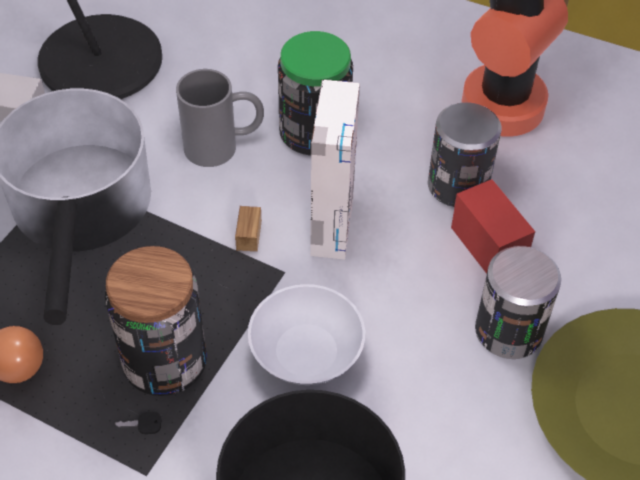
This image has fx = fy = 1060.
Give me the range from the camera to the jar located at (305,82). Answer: 4.0 feet
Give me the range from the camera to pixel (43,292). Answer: 3.9 feet
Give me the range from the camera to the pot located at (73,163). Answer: 4.2 feet
